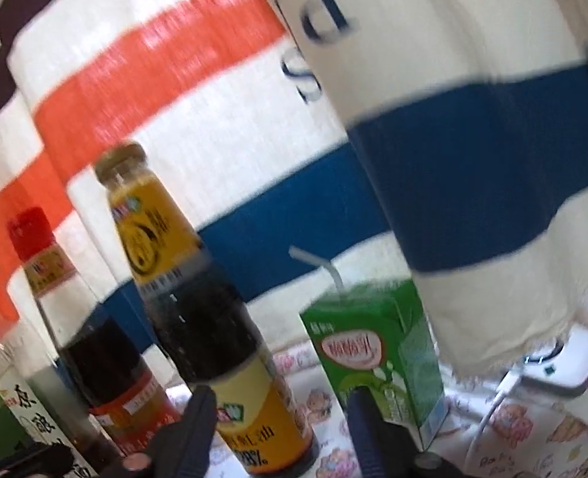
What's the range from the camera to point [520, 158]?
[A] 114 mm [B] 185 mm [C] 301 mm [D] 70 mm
A
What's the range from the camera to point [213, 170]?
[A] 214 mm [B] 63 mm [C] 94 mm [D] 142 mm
A
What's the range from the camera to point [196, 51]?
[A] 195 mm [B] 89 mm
A
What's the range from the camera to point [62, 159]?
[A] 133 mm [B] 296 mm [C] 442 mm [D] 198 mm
D
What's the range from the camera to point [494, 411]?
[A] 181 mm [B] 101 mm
A
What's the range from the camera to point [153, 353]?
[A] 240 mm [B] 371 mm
A
